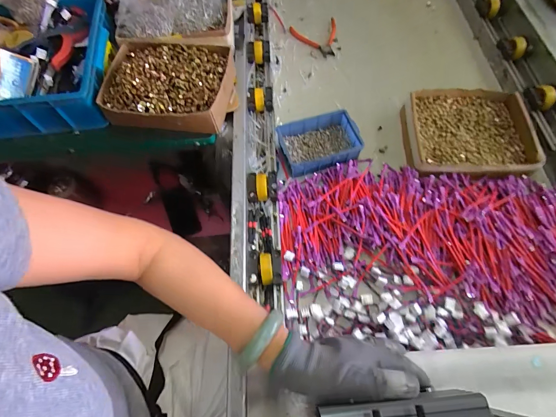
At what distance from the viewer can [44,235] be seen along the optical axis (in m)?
0.26

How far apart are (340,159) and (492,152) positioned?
0.896 feet

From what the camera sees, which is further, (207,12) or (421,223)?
(207,12)

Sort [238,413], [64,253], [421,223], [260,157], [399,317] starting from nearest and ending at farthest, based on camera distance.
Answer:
1. [64,253]
2. [238,413]
3. [399,317]
4. [421,223]
5. [260,157]

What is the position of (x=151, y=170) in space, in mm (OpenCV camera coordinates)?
(-369, -112, 928)

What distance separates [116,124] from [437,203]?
59.0 centimetres

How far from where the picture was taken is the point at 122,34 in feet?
2.03

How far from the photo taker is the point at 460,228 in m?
0.52

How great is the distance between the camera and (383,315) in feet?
1.48

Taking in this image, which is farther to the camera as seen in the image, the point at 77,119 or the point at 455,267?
the point at 77,119

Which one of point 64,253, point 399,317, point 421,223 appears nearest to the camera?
point 64,253

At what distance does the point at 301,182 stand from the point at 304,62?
33.3 centimetres

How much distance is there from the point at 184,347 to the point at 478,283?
46.4 centimetres

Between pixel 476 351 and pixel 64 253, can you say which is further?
pixel 476 351

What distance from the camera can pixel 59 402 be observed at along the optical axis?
196mm

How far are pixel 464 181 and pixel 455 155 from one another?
51 mm

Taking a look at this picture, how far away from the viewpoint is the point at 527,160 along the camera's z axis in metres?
0.56

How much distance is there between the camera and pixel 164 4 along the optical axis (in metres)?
0.66

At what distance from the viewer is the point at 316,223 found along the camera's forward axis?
0.53 metres

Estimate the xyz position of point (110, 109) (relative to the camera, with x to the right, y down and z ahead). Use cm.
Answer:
(-28.5, -17.0, 54.1)

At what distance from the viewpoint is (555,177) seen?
566 mm

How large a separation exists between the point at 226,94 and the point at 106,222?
342 millimetres

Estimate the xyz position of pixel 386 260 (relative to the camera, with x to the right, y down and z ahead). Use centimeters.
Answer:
(17.8, 8.5, 51.7)
